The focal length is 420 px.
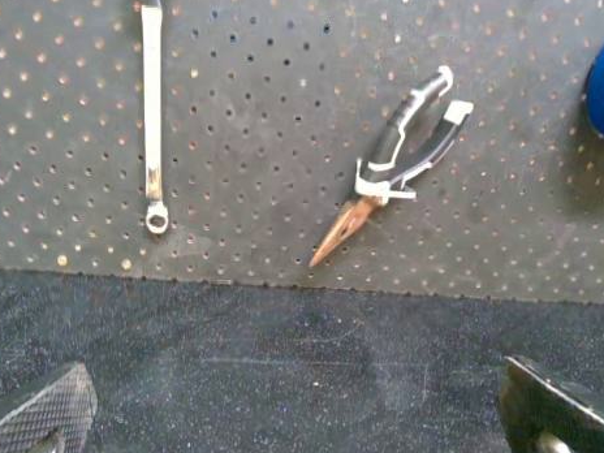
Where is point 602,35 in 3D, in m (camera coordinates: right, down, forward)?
(0.220, -0.140, 0.317)

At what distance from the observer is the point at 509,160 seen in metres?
0.350

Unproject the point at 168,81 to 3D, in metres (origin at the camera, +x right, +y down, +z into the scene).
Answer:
(-0.096, -0.104, 0.299)

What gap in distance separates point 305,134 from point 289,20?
3.17 inches

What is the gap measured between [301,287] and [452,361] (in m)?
0.138

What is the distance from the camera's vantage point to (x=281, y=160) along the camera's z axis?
0.333 meters

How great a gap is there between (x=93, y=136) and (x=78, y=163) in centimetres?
2.5

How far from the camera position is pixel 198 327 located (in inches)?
12.75

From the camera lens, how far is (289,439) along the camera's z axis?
10.10 inches

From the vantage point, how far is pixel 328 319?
1.157ft

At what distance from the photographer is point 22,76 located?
0.287 meters

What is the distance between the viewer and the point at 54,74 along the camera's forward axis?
0.289m

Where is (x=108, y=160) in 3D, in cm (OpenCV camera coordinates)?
(-14.9, -5.1, 31.8)

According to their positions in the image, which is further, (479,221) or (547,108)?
(479,221)

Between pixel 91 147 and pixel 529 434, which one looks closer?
pixel 529 434

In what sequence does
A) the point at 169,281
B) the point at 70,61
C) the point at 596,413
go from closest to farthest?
the point at 596,413 < the point at 70,61 < the point at 169,281

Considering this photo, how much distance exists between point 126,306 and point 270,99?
19.7cm

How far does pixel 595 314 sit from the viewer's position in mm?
409

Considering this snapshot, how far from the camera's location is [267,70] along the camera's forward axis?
0.996ft

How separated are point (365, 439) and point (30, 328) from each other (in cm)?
24.7

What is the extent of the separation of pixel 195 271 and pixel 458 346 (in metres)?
0.229

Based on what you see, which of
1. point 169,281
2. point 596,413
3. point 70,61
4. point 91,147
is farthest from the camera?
point 169,281
